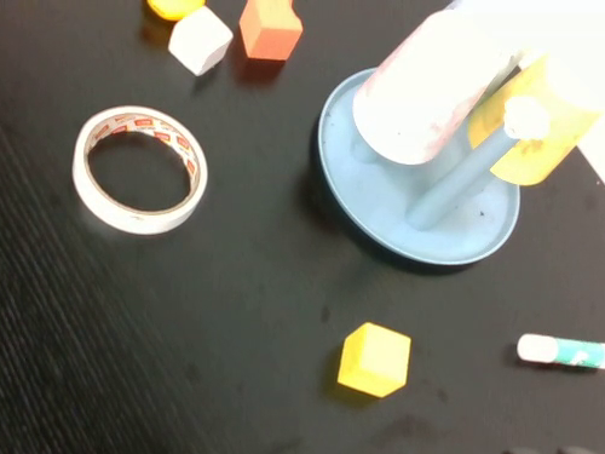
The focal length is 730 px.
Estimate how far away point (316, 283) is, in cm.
51.9
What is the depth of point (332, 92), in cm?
59.3
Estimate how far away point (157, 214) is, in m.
0.482
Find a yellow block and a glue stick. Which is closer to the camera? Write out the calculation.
Yellow block: at (376, 351), depth: about 47.6 cm
Glue stick: at (535, 348), depth: about 54.1 cm
Compare the depths: 47.6 < 54.1
Closer: yellow block
